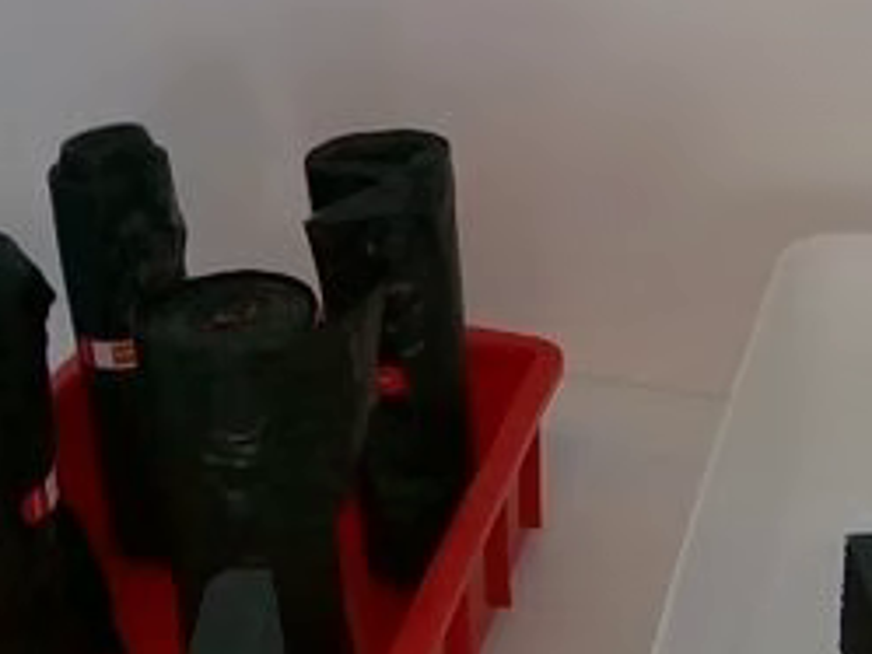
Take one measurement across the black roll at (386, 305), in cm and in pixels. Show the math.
True size ≈ 16.0 cm
Edge pixels: (374, 135), (408, 585)
Size in pixels = √((408 - 374)² + (585 - 135)²) = 451 px
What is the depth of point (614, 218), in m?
0.601
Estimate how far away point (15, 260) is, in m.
0.373
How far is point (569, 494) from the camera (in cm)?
55.0
